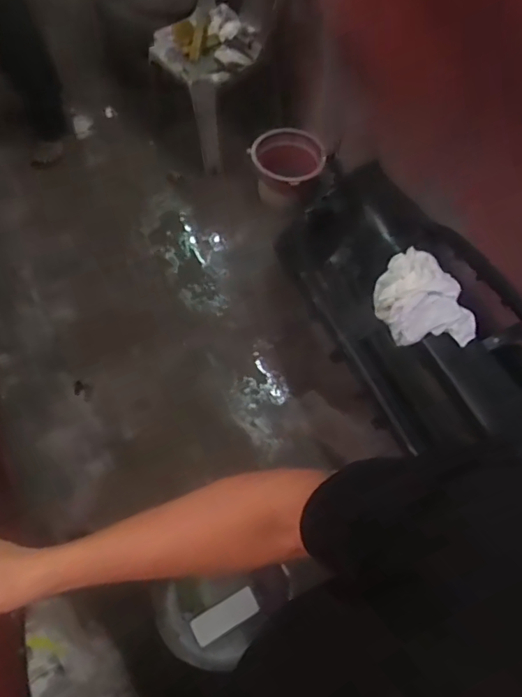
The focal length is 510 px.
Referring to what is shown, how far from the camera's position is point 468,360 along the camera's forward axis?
1.220 metres

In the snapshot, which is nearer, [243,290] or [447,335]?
[447,335]

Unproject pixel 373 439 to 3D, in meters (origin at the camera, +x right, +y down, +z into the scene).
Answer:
(0.305, 0.248, 1.379)

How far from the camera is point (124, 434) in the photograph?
1550 millimetres

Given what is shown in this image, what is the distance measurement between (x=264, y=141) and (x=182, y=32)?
1.545 ft

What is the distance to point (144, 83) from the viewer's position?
6.578 feet

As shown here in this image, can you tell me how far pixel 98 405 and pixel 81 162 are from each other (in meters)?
1.277

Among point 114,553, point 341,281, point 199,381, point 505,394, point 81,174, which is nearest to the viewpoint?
point 114,553

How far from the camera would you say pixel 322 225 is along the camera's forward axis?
5.579ft

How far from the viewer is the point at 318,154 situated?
1.844m

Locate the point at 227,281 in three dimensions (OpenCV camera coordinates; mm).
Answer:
(-118, -240, 1832)

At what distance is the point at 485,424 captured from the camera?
121.0 centimetres

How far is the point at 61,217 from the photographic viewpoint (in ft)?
6.323

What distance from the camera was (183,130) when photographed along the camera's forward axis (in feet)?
6.441

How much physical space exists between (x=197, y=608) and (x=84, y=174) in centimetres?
189.2

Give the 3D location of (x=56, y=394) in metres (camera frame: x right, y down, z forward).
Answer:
(-0.647, 0.145, 1.635)

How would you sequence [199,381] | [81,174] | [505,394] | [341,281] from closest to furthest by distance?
[505,394]
[341,281]
[199,381]
[81,174]

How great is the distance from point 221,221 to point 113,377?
826 millimetres

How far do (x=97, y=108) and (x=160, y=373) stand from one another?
129.0 centimetres

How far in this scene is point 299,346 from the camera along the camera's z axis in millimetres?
1744

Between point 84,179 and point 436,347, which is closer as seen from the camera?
point 436,347

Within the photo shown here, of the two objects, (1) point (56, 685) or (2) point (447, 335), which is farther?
(2) point (447, 335)

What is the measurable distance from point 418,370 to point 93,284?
1.178 metres
